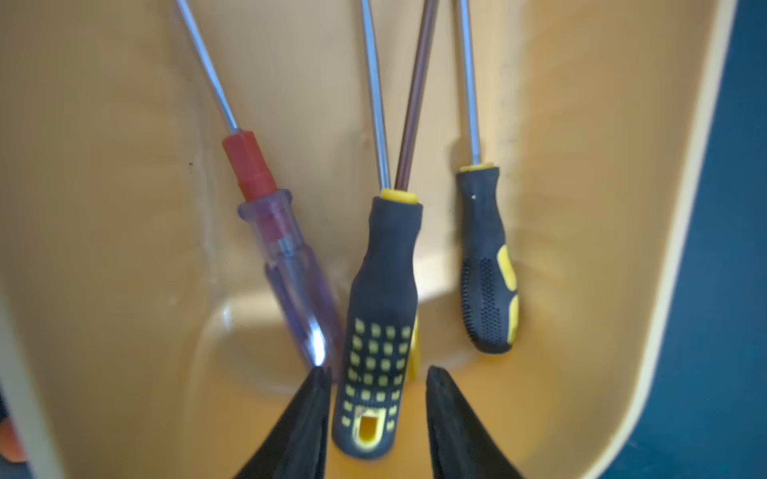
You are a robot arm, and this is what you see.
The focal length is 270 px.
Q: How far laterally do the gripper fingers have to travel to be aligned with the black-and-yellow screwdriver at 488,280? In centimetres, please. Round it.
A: right by 5 cm
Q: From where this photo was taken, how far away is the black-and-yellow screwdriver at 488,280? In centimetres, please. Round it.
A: 12 cm
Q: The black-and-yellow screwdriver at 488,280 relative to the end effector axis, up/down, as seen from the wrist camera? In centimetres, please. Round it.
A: up by 2 cm
